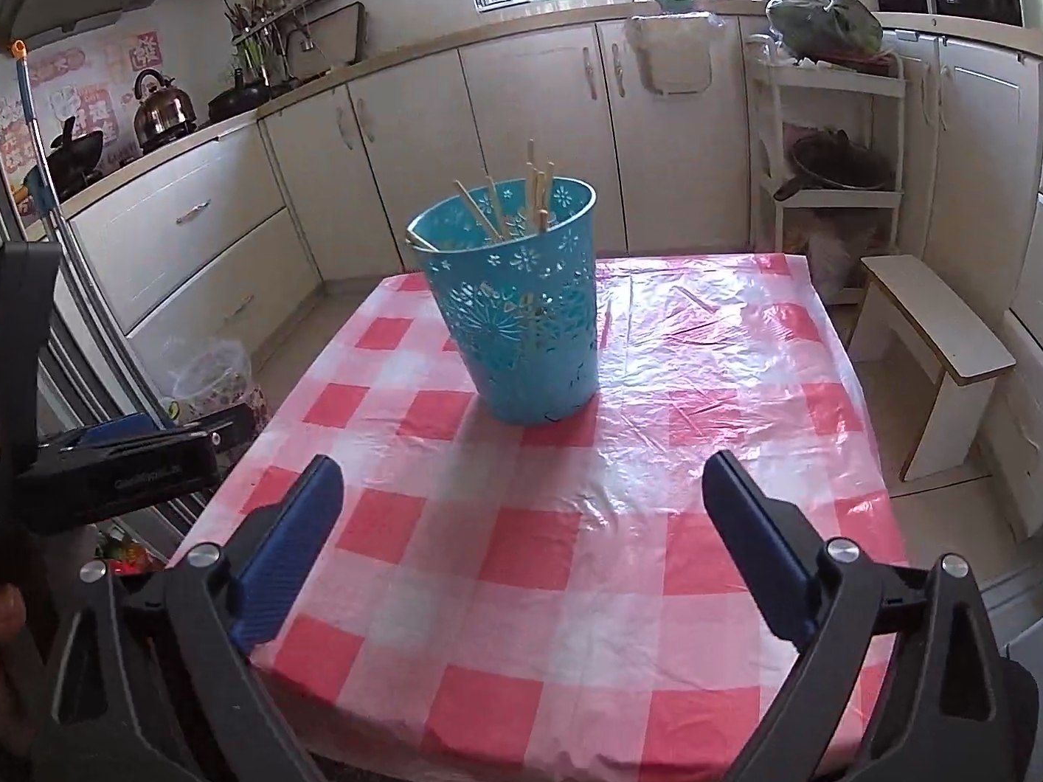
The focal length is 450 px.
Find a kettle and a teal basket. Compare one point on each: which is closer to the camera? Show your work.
Kettle: pixel (164, 117), depth ~ 102.2 cm
Teal basket: pixel (517, 304), depth ~ 27.3 cm
Depths: 27.3 < 102.2
Answer: teal basket
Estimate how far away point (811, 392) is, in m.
0.300
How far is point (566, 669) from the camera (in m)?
0.186
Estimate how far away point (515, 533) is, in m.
0.268
